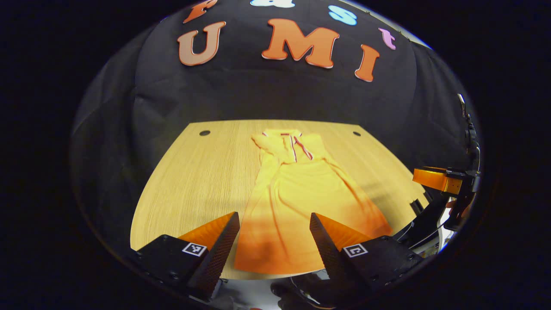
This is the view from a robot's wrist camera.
estimated depth of point (218,224) - 10.8 cm.
point (376,130) distance to camera - 63.3 cm.
point (165,103) to point (373,189) straight line - 87.1 cm.
